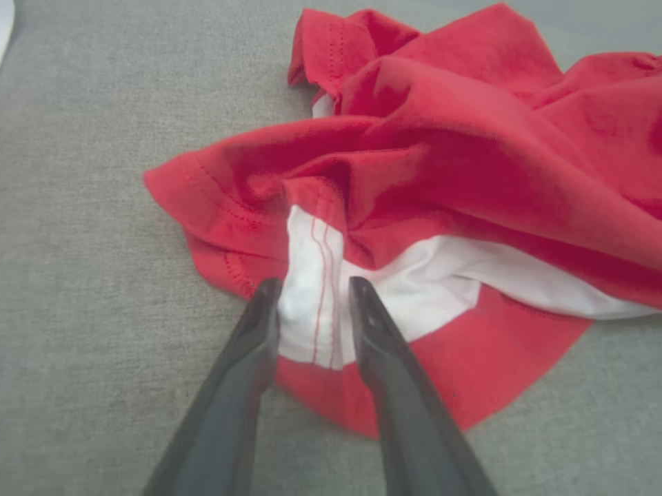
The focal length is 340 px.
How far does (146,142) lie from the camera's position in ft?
0.478

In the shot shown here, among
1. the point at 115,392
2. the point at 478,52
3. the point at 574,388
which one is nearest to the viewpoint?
the point at 115,392

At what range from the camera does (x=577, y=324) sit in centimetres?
14.2

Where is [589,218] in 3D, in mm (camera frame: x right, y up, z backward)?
(73, 8, -95)

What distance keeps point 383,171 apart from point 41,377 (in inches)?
4.80

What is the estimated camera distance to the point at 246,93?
0.577ft

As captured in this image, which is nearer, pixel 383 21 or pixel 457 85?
pixel 457 85

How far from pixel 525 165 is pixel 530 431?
0.098m

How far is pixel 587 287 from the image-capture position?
12.7 centimetres

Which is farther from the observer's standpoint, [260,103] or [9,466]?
[260,103]

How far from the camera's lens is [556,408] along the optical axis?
129mm

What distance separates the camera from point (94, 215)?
12.4 centimetres

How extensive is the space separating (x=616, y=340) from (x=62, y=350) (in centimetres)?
22.0

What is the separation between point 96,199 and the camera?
0.127 metres

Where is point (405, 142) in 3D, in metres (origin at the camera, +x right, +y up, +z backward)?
(0.022, 0.031, -0.101)

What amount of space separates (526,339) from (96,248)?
0.545 ft

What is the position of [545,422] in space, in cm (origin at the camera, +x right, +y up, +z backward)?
(8.2, -6.7, -12.5)

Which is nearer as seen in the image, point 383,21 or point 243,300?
point 243,300

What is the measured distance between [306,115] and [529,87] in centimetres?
11.6

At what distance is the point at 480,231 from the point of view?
4.94 inches

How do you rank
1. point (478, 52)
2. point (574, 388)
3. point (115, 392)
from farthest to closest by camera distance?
point (478, 52), point (574, 388), point (115, 392)

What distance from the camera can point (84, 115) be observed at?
0.147 m

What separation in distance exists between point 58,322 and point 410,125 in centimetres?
12.5
